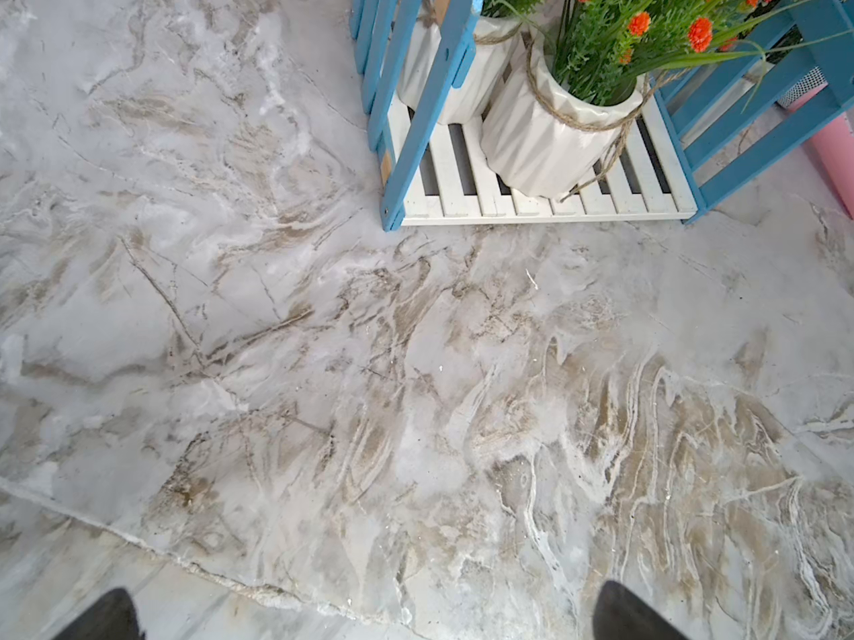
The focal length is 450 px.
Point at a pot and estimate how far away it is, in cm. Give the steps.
Location: (541, 153)
Edge pixels: (502, 83), (606, 152)
Span in pixels = sqrt((606 - 502)^2 + (152 - 83)^2) = 125 px
True span: about 8.5 cm
Distance from the camera = focal length * true span / span in pixels = 450 * 8.5 / 125 = 30.6 cm
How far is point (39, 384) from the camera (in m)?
0.269
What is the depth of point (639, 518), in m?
0.318
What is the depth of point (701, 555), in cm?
31.9
